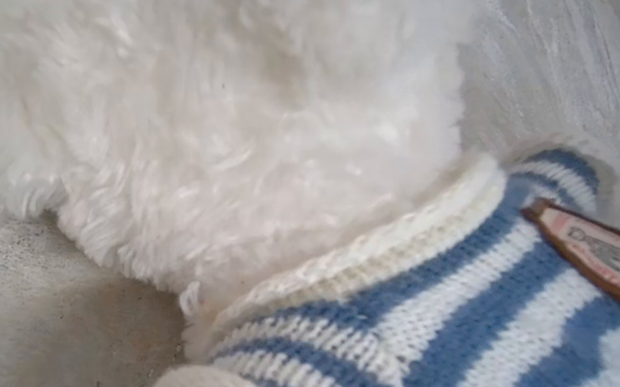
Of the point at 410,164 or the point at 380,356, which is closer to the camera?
the point at 380,356

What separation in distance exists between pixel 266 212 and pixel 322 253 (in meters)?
0.01

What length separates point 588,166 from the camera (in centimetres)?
19.3

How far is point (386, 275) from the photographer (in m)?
0.11

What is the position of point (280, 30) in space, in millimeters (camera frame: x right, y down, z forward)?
(-7, -29, 105)

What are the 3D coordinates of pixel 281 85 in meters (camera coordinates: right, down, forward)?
(-0.007, -0.020, 0.110)

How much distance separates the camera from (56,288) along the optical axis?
0.413 ft

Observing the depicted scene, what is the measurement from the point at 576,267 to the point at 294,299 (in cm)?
6.9

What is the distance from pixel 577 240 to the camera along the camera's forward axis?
139mm

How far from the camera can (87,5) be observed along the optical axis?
10.5 centimetres

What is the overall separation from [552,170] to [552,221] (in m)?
0.05

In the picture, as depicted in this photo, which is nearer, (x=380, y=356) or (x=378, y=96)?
(x=380, y=356)

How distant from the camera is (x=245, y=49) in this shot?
10.8cm

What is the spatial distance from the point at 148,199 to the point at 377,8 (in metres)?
0.06

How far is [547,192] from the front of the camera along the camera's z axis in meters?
0.17

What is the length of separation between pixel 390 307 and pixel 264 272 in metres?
0.03

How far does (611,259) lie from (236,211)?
3.58 inches

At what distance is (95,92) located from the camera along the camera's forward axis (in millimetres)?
104

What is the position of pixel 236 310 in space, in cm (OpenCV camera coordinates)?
(-1.6, 2.3, 10.2)

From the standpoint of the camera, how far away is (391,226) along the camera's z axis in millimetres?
112
